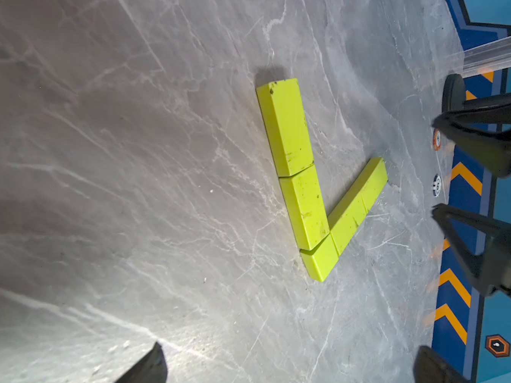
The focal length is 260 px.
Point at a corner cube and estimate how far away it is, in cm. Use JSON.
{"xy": [320, 257], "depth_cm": 22.1}
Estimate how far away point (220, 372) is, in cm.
17.5
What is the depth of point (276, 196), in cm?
19.8
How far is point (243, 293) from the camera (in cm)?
18.3
